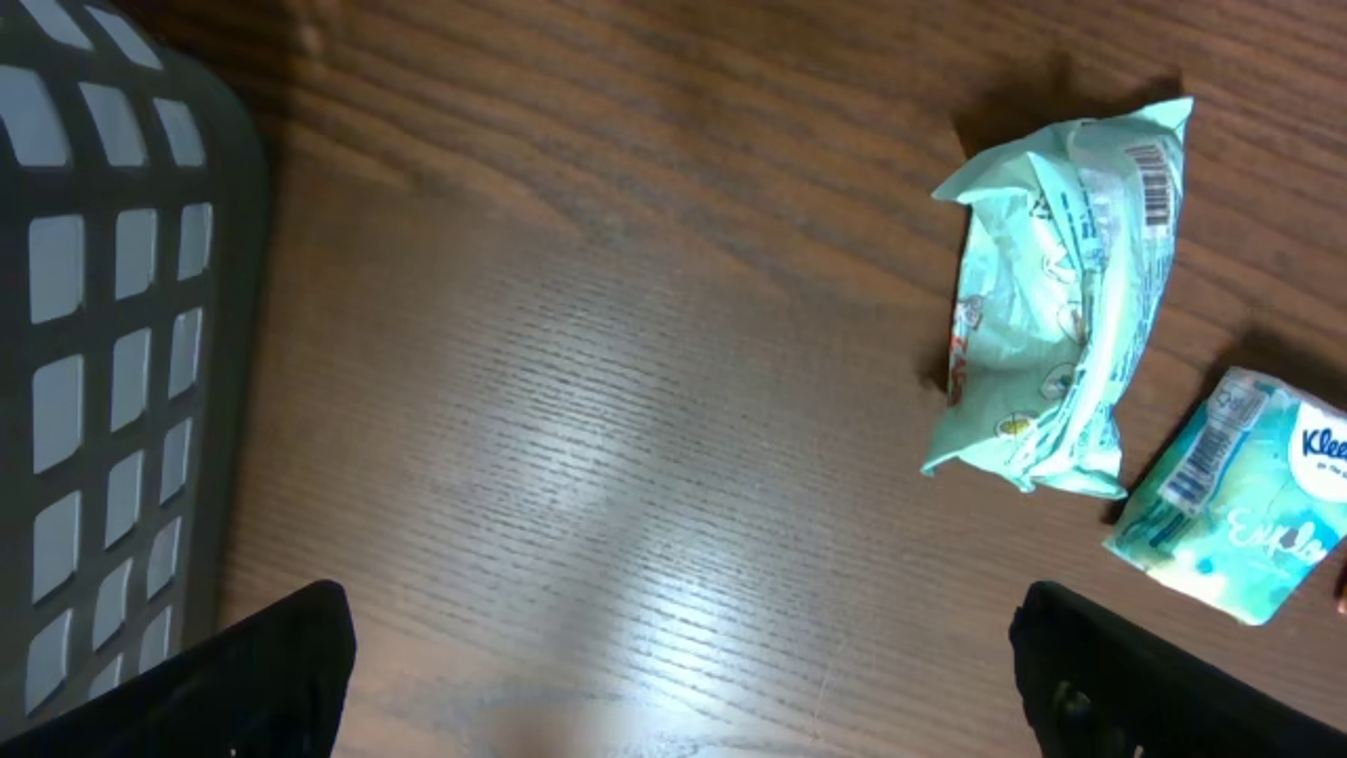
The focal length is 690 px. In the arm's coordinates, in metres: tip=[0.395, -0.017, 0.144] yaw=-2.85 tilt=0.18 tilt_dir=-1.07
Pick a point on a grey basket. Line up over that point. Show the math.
Grey basket: pixel (133, 171)
Spot straight below the gripper: (692, 357)
Offset right in the picture ≈ -0.132 m
Offset up in the picture ≈ 0.062 m
Picture right, in the arm's axes = (cos(yaw), sin(yaw)) = (cos(-2.85), sin(-2.85)) = (-0.958, -0.287)
Picture up, in the arm's axes = (-sin(yaw), cos(yaw)) = (0.287, -0.958)
Move = offset right * picture right + offset up * picture up = -0.132 * (-0.958, -0.287) + 0.062 * (0.287, -0.958) = (0.144, -0.022) m
Target = tip + move = (0.395, -0.017) + (0.144, -0.022) = (0.539, -0.039) m
Distance to move = sqrt(0.144^2 + (-0.022)^2) = 0.146 m
Lined up before moving (within 0.02 m)? 0.146 >= 0.02, so no
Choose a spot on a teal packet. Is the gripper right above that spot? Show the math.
Teal packet: pixel (1074, 192)
Spot straight below the gripper: (692, 357)
Offset right in the picture ≈ 0.102 m
Offset up in the picture ≈ 0.059 m
Picture right, in the arm's axes = (cos(yaw), sin(yaw)) = (cos(-2.85), sin(-2.85)) = (-0.958, -0.287)
Picture up, in the arm's axes = (-sin(yaw), cos(yaw)) = (0.287, -0.958)
Move = offset right * picture right + offset up * picture up = 0.102 * (-0.958, -0.287) + 0.059 * (0.287, -0.958) = (-0.081, -0.086) m
Target = tip + move = (0.395, -0.017) + (-0.081, -0.086) = (0.314, -0.103) m
Distance to move = sqrt((-0.081)^2 + (-0.086)^2) = 0.118 m
Lined up (within 0.02 m)? 0.118 >= 0.02, so no
